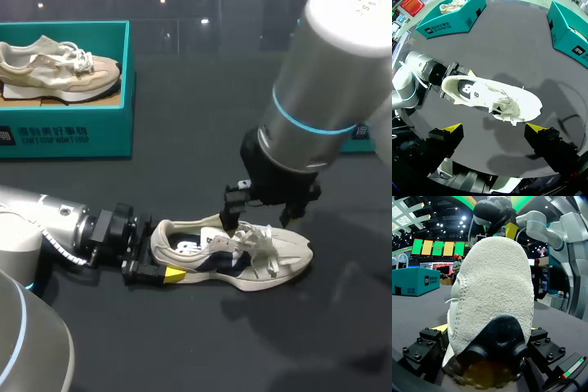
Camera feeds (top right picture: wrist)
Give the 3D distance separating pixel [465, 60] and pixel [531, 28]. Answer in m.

0.34

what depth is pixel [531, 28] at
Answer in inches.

11

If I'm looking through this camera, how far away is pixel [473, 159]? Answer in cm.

30

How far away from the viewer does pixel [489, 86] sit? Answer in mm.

213

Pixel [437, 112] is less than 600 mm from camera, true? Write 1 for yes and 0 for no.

1

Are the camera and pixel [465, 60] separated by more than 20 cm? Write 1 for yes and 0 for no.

1

